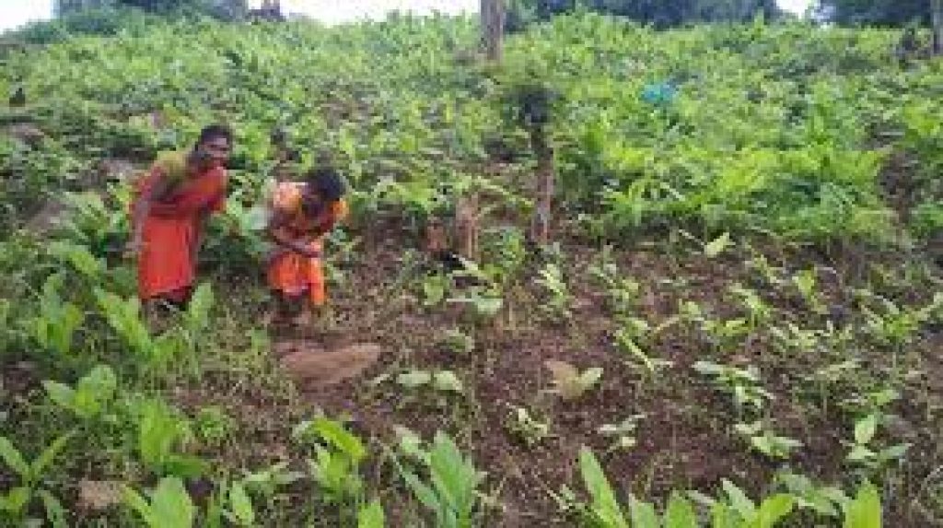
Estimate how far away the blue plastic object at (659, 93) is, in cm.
1225.0
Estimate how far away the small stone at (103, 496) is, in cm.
455.1
